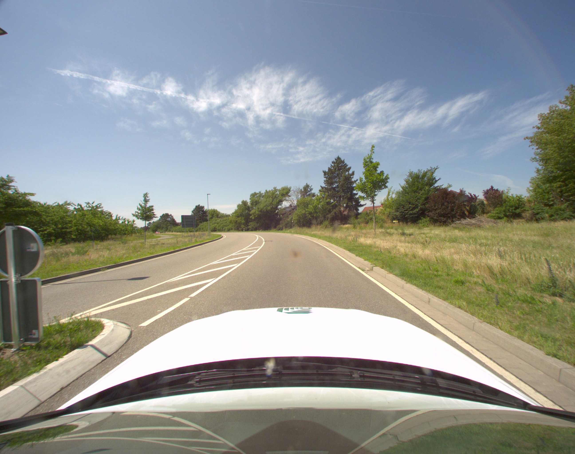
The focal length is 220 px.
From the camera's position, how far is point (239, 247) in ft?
50.8

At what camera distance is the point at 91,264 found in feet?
32.3

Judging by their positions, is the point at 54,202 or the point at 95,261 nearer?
the point at 95,261

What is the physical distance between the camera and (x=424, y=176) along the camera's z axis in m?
32.5

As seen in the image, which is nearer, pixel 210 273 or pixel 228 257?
pixel 210 273

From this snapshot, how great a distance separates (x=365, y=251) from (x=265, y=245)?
798 centimetres

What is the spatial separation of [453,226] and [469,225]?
1.15 metres

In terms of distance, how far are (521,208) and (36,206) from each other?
133 ft

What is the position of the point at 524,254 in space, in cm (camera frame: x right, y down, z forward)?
(582, 71, 537)

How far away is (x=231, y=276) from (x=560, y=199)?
34.1 m

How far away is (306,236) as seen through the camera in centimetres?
2417

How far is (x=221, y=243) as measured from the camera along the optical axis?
19.6m

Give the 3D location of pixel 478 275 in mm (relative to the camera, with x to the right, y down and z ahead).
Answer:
(4434, 1165, 5095)

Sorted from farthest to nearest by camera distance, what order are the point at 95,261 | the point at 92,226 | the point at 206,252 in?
the point at 92,226
the point at 206,252
the point at 95,261

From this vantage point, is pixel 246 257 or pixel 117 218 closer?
pixel 246 257

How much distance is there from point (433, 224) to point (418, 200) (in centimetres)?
451

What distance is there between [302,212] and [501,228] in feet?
110

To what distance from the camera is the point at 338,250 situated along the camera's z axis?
480 inches

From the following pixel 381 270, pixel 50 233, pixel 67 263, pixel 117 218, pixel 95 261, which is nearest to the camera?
pixel 381 270

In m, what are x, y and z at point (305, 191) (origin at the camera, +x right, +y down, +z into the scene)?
(3.67, -8.98, 56.59)

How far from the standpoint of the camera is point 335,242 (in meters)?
15.3

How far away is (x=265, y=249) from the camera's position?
43.3 feet

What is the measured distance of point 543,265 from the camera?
4050mm
